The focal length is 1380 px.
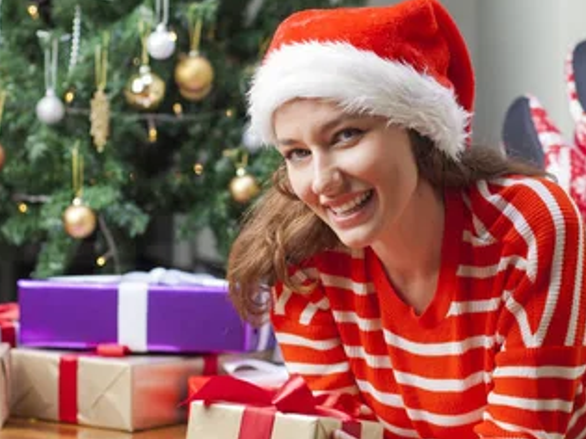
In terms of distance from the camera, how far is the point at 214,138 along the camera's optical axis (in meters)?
2.88

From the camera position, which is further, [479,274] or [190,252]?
[190,252]

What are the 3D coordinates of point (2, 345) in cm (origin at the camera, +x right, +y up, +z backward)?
(-50, -22, -242)

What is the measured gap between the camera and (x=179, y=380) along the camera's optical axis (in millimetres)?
2428

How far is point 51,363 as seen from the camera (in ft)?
7.91

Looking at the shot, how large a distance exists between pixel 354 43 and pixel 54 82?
4.45ft

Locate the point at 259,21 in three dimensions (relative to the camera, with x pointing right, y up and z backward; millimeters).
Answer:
(-71, 419, -2929)

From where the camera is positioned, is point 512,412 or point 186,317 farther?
point 186,317

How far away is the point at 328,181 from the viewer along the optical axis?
149 centimetres

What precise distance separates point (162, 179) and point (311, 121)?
1454 millimetres

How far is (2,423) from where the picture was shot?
2.33m

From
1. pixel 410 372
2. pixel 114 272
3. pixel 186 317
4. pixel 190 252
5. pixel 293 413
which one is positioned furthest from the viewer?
pixel 190 252

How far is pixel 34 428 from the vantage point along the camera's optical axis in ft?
7.63

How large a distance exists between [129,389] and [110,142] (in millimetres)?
645

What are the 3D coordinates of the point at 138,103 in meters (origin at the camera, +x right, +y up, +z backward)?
(-0.30, 0.23, -2.72)

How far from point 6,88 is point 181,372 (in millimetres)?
703

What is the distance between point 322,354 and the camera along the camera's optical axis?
5.83 ft

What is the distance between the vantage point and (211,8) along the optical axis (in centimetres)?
273

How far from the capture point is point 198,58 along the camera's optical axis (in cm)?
275

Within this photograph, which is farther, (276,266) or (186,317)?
(186,317)

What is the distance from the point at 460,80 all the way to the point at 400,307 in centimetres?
29

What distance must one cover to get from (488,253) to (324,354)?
273 millimetres

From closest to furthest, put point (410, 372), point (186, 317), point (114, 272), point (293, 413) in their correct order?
point (293, 413) → point (410, 372) → point (186, 317) → point (114, 272)
